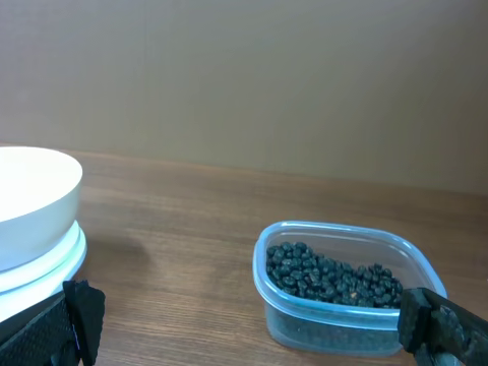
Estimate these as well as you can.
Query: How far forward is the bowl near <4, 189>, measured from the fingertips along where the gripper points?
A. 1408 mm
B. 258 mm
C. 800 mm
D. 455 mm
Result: B. 258 mm
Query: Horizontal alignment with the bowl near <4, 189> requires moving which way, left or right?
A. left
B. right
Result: A. left
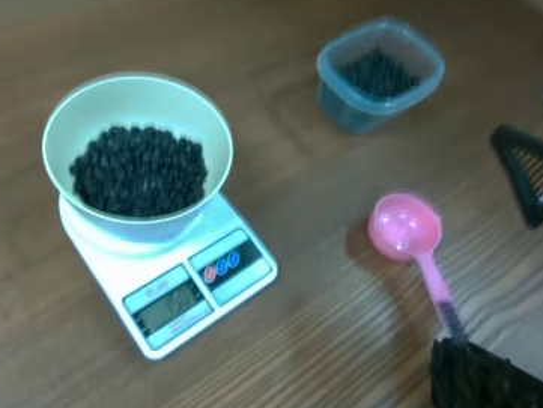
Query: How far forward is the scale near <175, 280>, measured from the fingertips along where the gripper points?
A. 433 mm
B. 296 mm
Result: B. 296 mm
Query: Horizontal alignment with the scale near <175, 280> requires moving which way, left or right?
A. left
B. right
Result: A. left
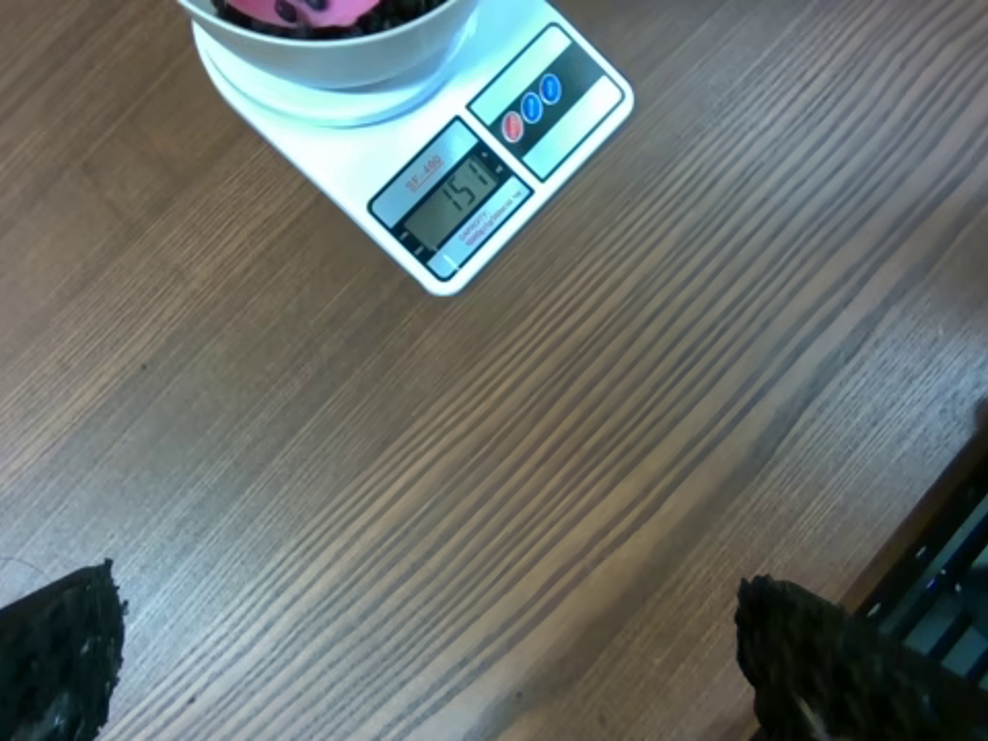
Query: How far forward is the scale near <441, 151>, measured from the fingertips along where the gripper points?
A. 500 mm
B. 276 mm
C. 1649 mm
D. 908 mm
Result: B. 276 mm
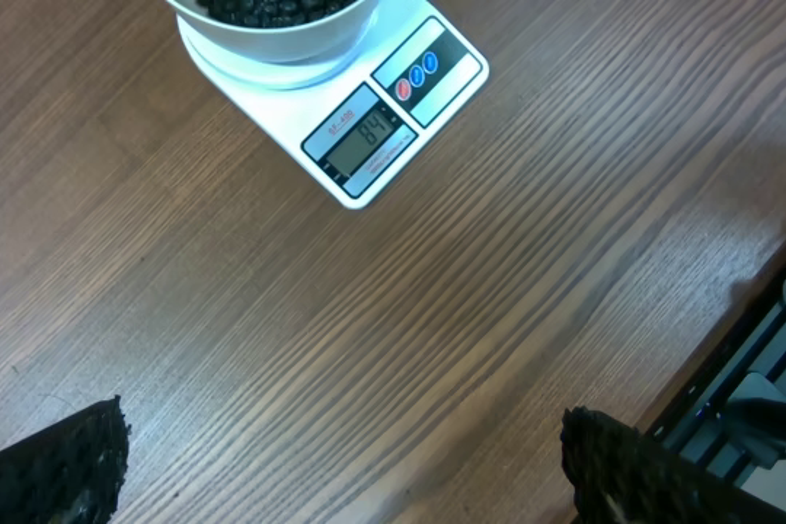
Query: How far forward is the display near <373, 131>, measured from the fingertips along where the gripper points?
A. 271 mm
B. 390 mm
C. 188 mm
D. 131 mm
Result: A. 271 mm
